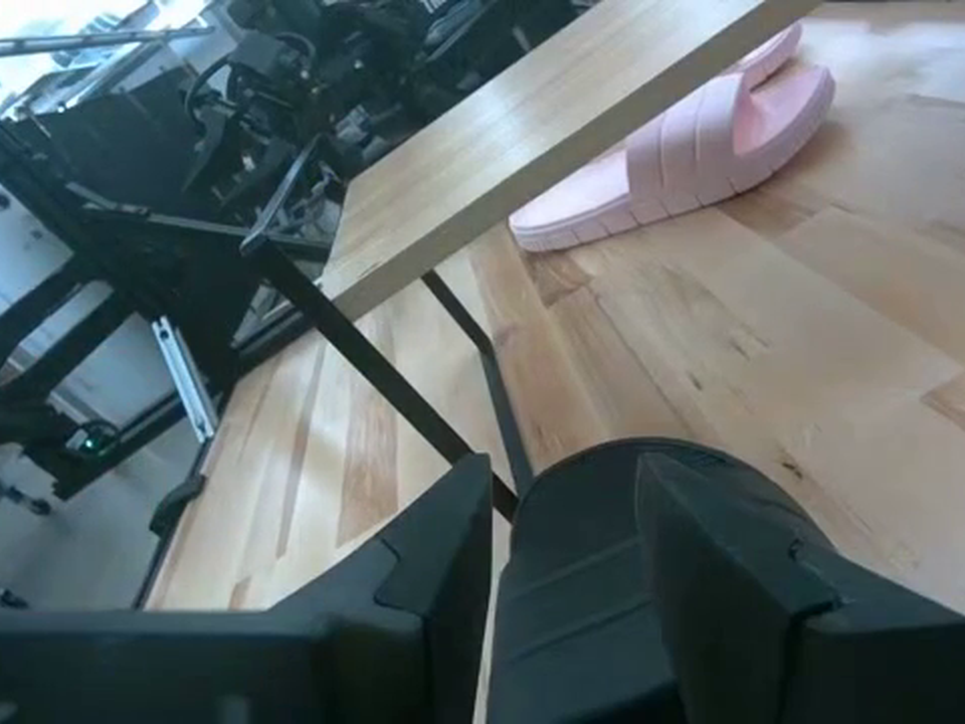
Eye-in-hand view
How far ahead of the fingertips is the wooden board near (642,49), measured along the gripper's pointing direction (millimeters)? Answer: 176 millimeters ahead.
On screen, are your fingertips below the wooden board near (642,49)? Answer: Yes.
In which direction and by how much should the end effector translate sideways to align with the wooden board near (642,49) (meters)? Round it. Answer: Probably 0.04 meters right.
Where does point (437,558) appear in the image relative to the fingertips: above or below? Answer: In the image, point (437,558) is below the fingertips.
